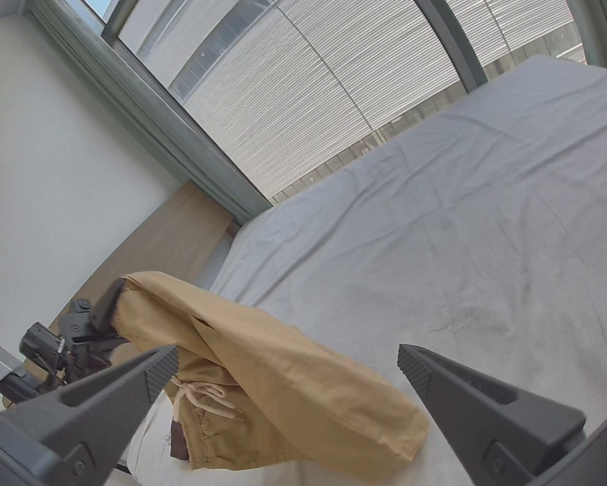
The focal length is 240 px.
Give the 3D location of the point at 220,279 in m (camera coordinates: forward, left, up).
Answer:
(1.193, 0.427, -0.191)

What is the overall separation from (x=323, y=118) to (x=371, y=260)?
932 mm

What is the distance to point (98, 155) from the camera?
1018mm

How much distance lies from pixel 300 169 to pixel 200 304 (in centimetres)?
126.3

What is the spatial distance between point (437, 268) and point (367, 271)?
6.96 inches

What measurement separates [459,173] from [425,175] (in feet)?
0.40

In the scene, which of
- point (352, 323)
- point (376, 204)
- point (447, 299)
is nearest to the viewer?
point (447, 299)

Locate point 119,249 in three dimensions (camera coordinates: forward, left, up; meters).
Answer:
(0.934, 0.850, -0.043)

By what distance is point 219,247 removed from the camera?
143.9 cm

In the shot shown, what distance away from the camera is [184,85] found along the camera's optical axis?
1175mm

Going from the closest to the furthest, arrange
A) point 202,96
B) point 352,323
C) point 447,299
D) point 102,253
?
point 447,299
point 352,323
point 102,253
point 202,96

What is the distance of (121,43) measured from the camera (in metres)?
1.00

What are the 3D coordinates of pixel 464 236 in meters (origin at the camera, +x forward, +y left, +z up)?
(0.458, -0.343, 0.009)

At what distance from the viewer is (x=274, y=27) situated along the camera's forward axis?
92.6cm

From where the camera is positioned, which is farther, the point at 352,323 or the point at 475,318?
the point at 352,323

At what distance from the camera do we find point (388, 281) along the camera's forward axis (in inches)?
20.66

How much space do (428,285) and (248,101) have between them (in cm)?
128.2

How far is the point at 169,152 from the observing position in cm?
128.9

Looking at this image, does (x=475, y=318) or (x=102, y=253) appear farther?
(x=102, y=253)

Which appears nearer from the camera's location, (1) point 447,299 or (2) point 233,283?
(1) point 447,299

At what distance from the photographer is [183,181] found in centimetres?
143.9

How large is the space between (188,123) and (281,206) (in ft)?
2.52

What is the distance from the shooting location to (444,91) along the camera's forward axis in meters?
1.00
